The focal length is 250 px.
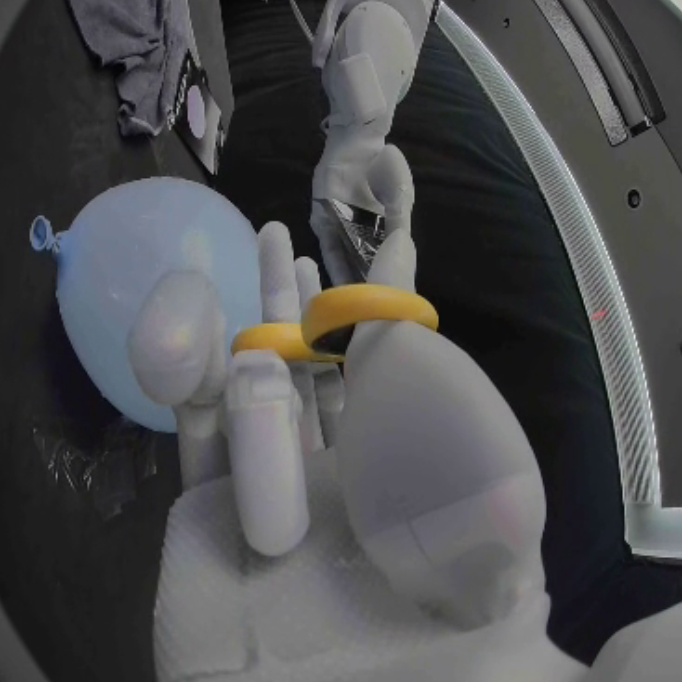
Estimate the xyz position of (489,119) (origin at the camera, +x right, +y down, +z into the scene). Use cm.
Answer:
(98.4, -121.6, 124.6)

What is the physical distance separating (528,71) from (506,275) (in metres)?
1.261

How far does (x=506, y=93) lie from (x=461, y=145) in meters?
0.733

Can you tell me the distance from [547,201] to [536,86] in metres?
0.634

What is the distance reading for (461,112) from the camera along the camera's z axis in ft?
3.935

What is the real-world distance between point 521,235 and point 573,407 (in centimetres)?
74.9

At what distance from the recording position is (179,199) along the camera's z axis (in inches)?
5.63

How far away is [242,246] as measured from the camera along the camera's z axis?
0.176m

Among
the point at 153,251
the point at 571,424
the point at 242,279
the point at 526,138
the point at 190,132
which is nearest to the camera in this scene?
the point at 153,251

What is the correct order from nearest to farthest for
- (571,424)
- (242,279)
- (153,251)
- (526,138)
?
(153,251)
(242,279)
(571,424)
(526,138)

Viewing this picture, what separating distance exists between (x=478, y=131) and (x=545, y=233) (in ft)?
2.153

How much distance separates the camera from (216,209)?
167 millimetres

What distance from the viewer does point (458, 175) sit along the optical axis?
1040 millimetres

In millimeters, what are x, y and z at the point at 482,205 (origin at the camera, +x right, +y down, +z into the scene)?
(680, -532, 1024)

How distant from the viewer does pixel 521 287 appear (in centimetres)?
95.2

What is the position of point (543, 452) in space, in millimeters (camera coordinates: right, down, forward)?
(824, 388, 786)

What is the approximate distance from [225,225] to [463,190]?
119.8 centimetres

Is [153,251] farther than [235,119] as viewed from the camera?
No

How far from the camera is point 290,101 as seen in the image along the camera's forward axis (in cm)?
98.9

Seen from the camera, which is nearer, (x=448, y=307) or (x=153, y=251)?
(x=153, y=251)

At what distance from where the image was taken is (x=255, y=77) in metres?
1.026

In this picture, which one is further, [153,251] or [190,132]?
[190,132]

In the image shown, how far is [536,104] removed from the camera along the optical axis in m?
0.986
